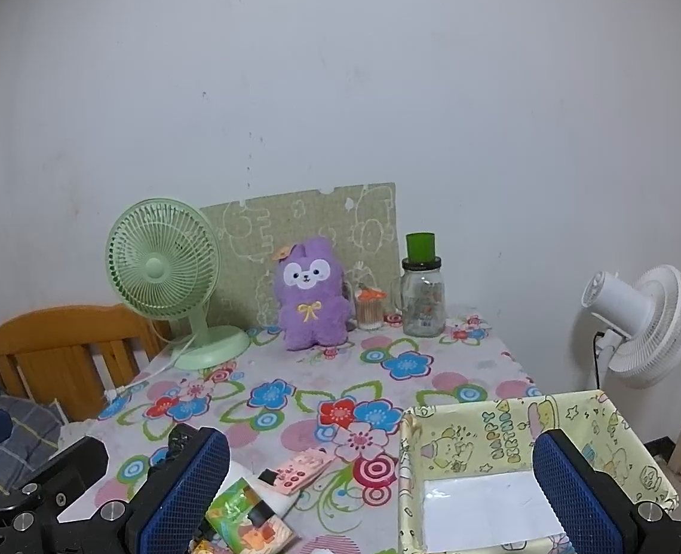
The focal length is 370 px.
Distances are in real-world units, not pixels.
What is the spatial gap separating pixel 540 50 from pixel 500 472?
0.838m

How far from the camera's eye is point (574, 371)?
810 millimetres

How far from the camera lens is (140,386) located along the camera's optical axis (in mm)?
595

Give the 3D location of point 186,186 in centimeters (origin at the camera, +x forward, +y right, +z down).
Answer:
(74.8, -34.0, -20.5)

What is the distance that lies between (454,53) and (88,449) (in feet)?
2.739

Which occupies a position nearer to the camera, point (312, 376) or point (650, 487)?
point (650, 487)

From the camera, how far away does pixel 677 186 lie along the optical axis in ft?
2.164

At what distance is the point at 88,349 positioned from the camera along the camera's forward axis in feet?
2.758

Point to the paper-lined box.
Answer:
(509, 507)

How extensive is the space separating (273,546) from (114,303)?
30.97 inches

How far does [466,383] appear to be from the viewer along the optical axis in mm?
487

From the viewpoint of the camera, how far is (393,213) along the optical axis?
0.749 metres

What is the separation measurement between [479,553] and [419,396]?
0.332 meters

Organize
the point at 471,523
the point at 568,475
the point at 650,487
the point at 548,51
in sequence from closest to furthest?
the point at 568,475 < the point at 650,487 < the point at 471,523 < the point at 548,51

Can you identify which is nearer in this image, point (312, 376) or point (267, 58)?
point (312, 376)

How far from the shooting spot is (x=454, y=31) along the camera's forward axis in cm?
63.6

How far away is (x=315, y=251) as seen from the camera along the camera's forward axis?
73.3 centimetres

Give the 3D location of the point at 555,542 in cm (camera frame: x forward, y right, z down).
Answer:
(13.9, 11.8, 14.6)
